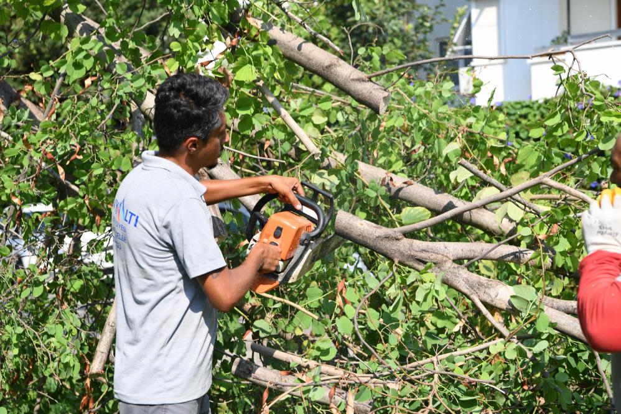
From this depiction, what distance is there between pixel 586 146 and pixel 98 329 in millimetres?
2490

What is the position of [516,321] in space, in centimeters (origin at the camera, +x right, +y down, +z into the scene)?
(87, 49, 283)

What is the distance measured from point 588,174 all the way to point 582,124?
0.70 ft

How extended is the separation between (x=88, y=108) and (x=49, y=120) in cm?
26

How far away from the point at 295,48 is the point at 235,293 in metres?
1.49

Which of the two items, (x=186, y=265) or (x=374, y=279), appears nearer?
(x=186, y=265)

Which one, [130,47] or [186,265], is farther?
[130,47]

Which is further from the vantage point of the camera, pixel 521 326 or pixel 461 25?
pixel 461 25

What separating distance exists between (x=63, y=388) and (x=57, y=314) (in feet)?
1.72

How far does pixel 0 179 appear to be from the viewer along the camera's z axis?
3215mm

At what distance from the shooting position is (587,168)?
2.70 metres

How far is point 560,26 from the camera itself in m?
12.8

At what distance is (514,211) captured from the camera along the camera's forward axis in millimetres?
2686

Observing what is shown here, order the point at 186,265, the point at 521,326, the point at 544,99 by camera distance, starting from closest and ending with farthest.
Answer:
the point at 186,265, the point at 521,326, the point at 544,99

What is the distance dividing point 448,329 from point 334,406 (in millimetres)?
637

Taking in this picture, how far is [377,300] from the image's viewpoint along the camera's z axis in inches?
123

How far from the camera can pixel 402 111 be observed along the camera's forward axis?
3.48 meters

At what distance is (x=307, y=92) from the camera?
12.1 feet

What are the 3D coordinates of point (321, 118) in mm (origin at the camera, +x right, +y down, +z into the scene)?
(53, -428, 3227)

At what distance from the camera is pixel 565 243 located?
2.51m

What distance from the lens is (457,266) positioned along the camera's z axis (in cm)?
263

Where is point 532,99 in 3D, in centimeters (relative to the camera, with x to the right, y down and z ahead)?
(373, -180, 1120)

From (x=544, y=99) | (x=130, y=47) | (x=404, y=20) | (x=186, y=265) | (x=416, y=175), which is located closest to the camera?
(x=186, y=265)
